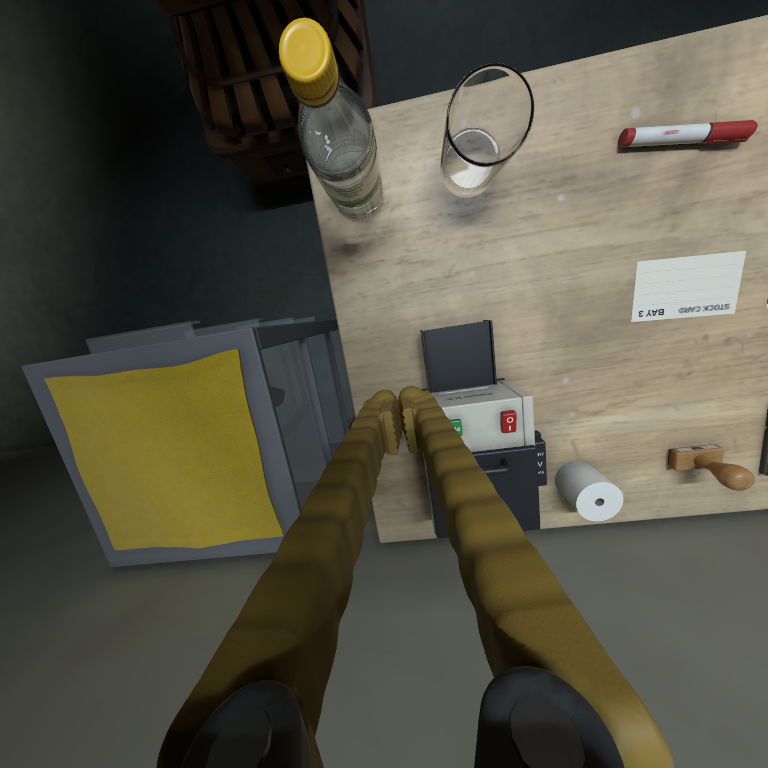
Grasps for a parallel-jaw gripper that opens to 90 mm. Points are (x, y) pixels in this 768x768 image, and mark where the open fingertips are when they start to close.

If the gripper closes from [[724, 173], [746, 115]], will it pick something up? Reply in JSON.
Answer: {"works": false, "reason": "off_balance"}

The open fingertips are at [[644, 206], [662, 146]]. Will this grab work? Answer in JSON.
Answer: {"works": false, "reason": "finger_hits_object"}

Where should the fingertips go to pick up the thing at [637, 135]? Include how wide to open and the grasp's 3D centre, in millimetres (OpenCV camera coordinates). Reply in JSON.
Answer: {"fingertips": [[676, 156], [683, 120]], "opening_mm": 36, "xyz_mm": [342, -284, 338]}

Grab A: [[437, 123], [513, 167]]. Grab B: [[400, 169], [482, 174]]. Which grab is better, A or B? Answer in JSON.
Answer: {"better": "A", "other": "finger_hits_object"}

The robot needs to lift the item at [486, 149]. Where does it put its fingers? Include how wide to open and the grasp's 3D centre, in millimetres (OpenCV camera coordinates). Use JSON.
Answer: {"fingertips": [[435, 147], [501, 180]], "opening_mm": 90, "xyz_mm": [103, -269, 357]}

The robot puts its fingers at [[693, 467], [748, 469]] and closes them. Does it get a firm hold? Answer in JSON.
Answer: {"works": true}

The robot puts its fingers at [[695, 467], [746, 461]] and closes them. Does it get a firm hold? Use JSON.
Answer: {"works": true}

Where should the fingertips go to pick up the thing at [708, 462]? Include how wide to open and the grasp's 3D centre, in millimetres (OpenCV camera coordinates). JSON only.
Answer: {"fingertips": [[714, 491], [731, 446]], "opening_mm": 65, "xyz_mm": [443, 112, 383]}

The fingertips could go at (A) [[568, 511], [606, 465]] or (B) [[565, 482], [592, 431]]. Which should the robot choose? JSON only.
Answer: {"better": "A", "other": "finger_hits_object"}

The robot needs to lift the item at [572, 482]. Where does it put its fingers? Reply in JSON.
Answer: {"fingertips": [[562, 506], [609, 470]]}

